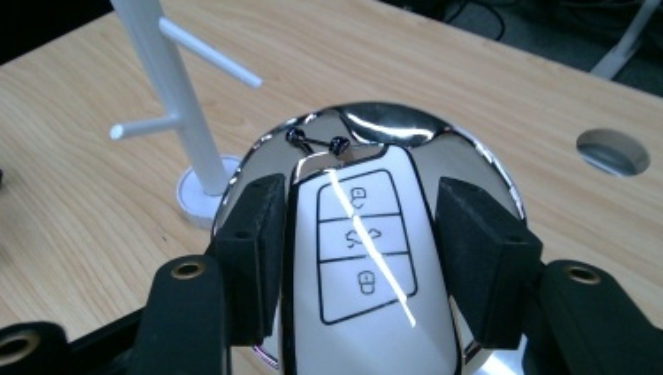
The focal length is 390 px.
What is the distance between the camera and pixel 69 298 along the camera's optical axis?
247 millimetres

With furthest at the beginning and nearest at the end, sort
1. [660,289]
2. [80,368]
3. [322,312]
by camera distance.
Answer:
[660,289] → [322,312] → [80,368]

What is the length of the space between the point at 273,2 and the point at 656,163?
411 millimetres

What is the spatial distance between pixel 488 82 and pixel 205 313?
0.351m

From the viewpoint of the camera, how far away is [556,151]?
294mm

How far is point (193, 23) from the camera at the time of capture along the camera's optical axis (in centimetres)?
44.7

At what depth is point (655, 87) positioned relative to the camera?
4.090 feet

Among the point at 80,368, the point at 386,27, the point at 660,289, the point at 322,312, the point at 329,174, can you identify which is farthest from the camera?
the point at 386,27

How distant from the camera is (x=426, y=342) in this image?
0.272 ft

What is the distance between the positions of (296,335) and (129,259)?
0.220 m

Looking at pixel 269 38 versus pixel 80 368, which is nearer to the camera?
pixel 80 368

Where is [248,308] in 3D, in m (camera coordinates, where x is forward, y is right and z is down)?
(0.075, -0.016, 0.024)

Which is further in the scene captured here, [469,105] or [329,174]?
[469,105]

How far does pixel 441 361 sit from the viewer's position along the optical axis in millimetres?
81

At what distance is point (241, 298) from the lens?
0.244 feet

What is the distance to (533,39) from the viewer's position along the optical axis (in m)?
1.410

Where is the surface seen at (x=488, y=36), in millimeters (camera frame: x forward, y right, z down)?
(1440, 586, -564)

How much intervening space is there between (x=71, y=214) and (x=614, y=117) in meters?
0.435

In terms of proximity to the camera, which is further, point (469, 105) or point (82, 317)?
point (469, 105)

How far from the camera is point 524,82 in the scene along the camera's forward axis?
0.345 m

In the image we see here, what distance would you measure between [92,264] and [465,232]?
26.5 centimetres

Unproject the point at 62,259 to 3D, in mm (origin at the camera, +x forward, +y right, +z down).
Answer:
(265, -188, 50)

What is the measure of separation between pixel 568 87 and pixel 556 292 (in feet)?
1.108
